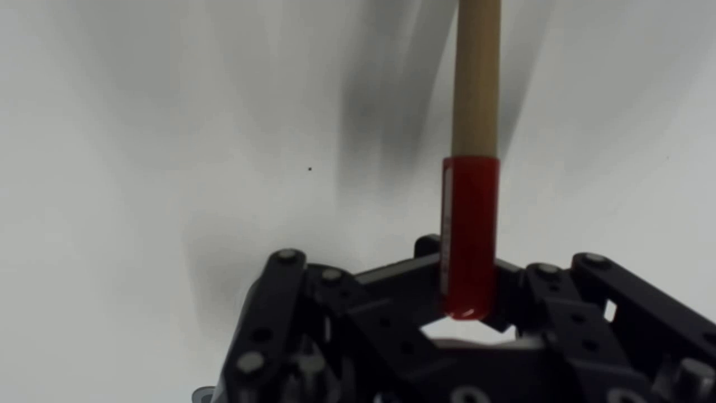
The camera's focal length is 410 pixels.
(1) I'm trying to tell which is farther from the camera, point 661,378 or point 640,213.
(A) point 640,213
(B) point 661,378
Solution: A
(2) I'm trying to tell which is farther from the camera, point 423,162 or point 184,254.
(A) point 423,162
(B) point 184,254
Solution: B
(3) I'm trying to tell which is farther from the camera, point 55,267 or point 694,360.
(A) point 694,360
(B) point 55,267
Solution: B
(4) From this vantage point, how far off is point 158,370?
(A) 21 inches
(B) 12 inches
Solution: B
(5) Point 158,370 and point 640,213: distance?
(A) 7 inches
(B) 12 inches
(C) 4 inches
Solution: B
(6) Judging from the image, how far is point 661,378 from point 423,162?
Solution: 5 inches
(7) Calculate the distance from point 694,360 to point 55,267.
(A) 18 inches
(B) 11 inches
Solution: B
